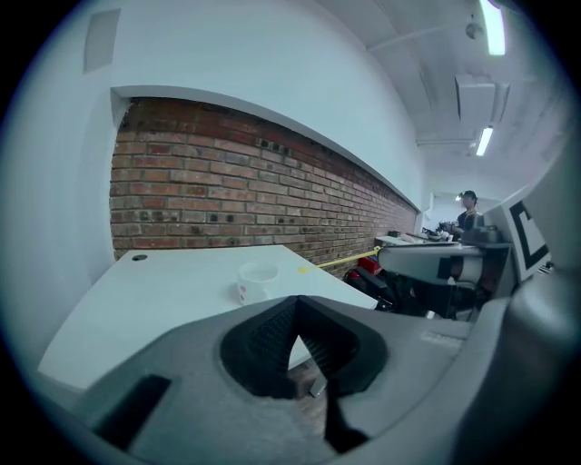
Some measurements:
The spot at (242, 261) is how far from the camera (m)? 0.542 meters
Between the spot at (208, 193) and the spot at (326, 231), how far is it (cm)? 81.8 centimeters
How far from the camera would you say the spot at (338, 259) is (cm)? 119.8 centimeters
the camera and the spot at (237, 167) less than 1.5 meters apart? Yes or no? yes
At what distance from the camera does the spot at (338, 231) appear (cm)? 111.6 centimeters
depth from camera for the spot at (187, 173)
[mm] 488 millimeters
